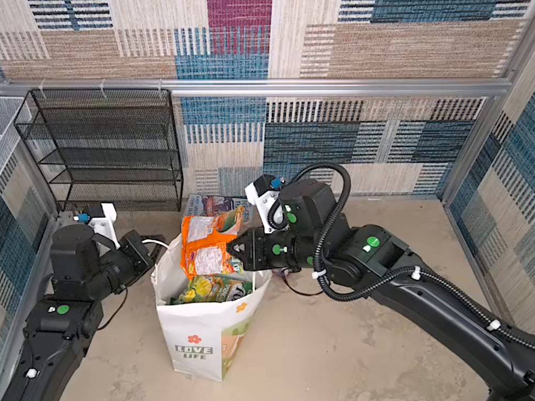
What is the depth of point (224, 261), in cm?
71.3
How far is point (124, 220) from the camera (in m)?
1.198
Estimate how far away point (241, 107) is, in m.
1.054
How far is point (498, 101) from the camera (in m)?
1.010
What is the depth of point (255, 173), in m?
1.208
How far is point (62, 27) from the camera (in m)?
0.868
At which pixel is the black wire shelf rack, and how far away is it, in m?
(79, 133), 1.072 m
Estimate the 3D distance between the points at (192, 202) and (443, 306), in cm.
84.2
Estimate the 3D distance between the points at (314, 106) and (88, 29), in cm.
55.8
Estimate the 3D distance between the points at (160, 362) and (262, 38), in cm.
74.6
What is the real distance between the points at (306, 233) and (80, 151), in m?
0.813
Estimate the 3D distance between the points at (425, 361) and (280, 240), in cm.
54.7
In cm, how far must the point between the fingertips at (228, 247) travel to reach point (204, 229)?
6.6
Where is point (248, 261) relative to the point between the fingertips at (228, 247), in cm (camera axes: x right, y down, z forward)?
3.2, 1.9, -9.7
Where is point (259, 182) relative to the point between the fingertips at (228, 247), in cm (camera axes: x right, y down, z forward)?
4.9, -10.4, -6.3
